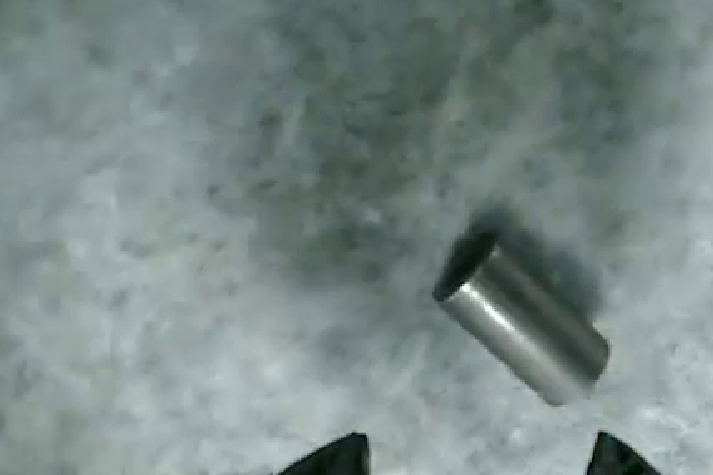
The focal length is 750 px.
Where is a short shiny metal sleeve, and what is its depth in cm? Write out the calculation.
Pixel: (526, 324)
Edges: (452, 256), (591, 383)
Size in pixels = sqrt((591 - 452)^2 + (383 - 256)^2) = 188 px
Physical size ≈ 4.1 cm
Distance from the camera = focal length * physical size / size in pixels = 750 * 4.1 / 188 = 16.4 cm
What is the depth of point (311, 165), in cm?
14.2
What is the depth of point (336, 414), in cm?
15.5
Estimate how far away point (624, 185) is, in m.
0.15
